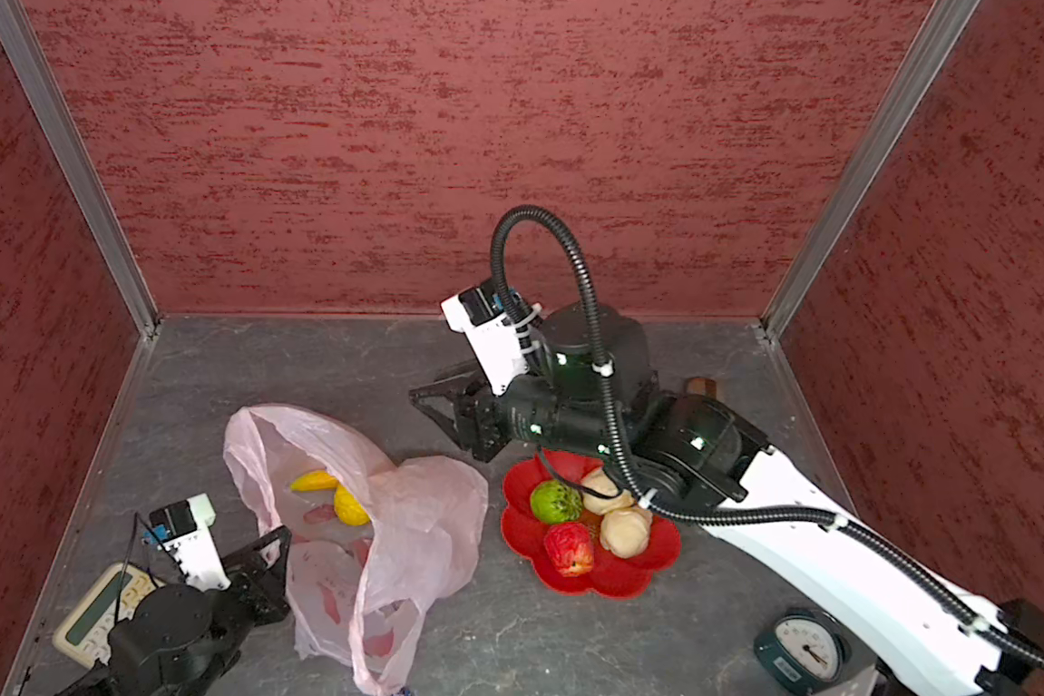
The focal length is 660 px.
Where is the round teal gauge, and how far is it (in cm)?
(796, 658), 80.2 cm
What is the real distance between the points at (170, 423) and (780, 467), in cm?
92.5
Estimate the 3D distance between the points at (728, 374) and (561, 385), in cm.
80.8
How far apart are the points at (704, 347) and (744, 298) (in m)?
0.134
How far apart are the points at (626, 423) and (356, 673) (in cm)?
34.5
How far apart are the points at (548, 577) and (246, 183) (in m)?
0.753
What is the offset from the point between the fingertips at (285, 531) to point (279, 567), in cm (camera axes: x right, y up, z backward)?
0.3, -2.9, 3.7
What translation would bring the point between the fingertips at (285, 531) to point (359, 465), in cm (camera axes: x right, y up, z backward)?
7.4, 6.4, -5.0
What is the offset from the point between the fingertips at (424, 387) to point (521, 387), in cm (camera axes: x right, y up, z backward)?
8.2, 0.0, 8.7
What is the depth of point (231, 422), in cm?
74.8
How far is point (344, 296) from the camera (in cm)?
123.8
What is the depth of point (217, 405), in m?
1.111
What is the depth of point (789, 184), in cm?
105.6
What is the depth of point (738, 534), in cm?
46.2
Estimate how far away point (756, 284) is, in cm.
121.7
